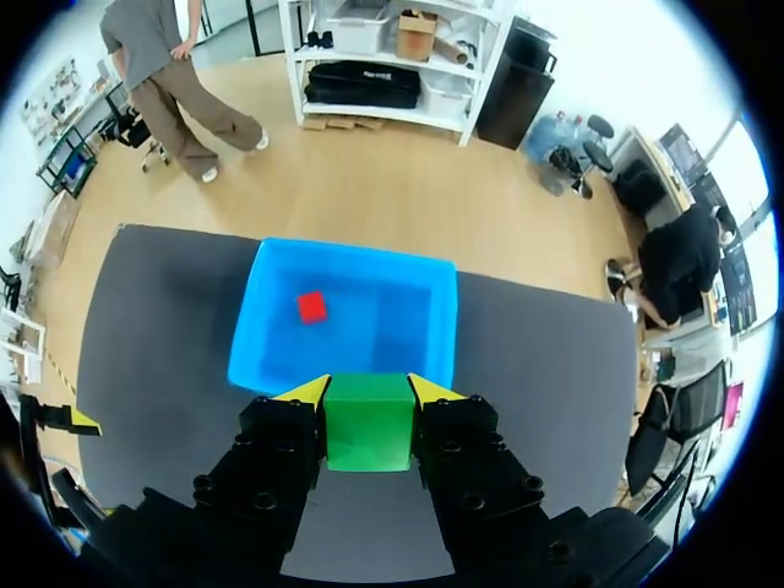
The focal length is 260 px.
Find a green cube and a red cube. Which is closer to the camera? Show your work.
Green cube: pixel (368, 423), depth: about 8.6 cm
Red cube: pixel (314, 305), depth: about 29.5 cm
Comparison: 8.6 < 29.5
Answer: green cube
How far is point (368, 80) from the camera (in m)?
1.189
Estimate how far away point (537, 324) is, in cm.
33.9
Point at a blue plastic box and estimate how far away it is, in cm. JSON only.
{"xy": [249, 326], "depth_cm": 25.2}
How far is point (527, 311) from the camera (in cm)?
34.4
